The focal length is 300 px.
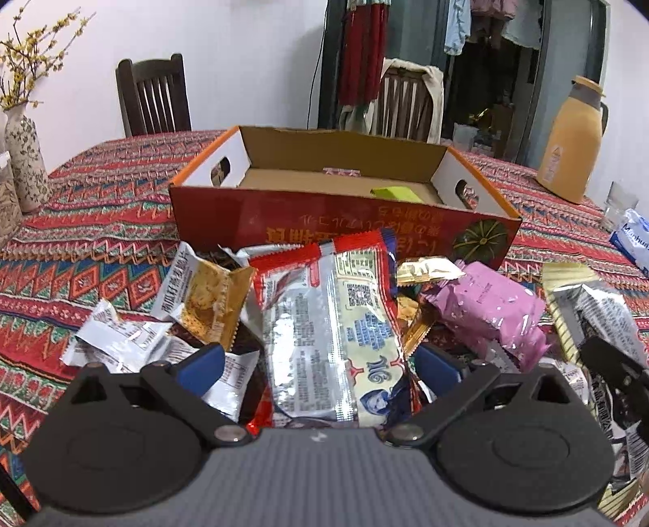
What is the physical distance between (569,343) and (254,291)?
0.196m

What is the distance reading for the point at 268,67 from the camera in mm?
1538

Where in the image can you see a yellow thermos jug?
[568, 138]

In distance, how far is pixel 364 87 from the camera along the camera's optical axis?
1.317m

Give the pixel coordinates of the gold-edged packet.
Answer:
(584,308)

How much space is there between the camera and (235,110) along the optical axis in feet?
5.490

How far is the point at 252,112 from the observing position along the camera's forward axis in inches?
67.14

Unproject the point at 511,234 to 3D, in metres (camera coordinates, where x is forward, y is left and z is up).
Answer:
(0.248, -0.183, 0.034)

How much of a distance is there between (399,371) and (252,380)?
0.084 m

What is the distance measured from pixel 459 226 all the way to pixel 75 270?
0.376 meters

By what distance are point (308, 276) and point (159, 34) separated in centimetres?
116.2

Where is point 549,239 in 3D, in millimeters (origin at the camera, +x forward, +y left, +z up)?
(366, -349, 47)

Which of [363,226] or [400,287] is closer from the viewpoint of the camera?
[400,287]

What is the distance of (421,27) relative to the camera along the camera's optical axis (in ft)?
4.741

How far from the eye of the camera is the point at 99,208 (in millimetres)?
337

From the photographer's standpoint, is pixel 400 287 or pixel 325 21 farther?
pixel 325 21

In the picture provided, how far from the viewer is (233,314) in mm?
191

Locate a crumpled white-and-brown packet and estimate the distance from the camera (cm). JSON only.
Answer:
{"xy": [203, 300], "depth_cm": 19.7}

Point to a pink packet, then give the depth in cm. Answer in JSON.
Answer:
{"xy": [487, 312], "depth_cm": 18.7}

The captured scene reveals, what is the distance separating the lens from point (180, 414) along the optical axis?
64mm

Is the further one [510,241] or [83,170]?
[83,170]
